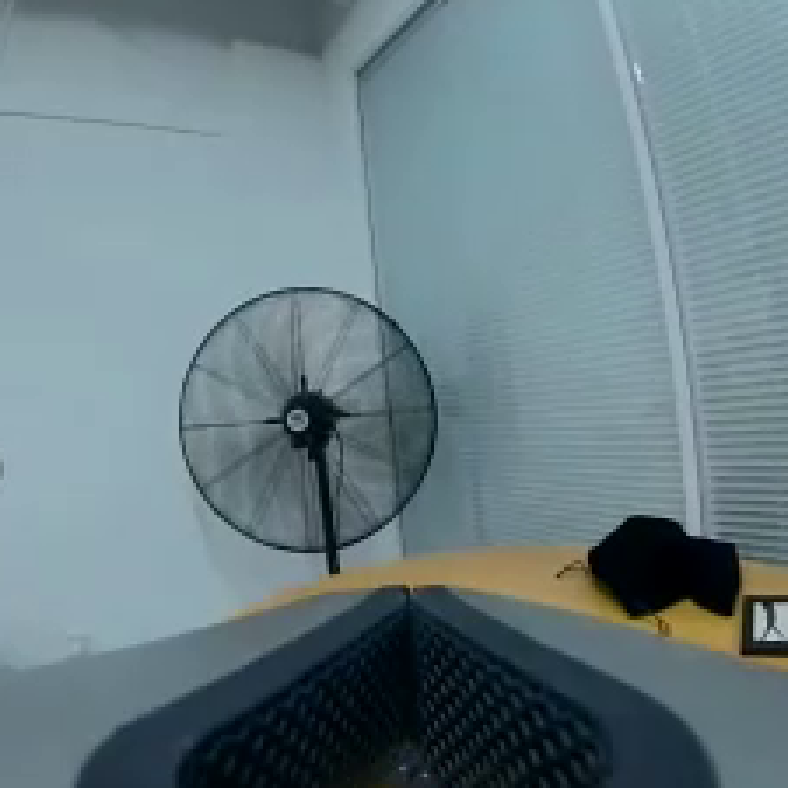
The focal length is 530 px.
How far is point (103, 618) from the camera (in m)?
1.236
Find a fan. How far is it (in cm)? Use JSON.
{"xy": [309, 411], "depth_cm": 142.9}
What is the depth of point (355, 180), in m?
1.896
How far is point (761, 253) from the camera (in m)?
0.856
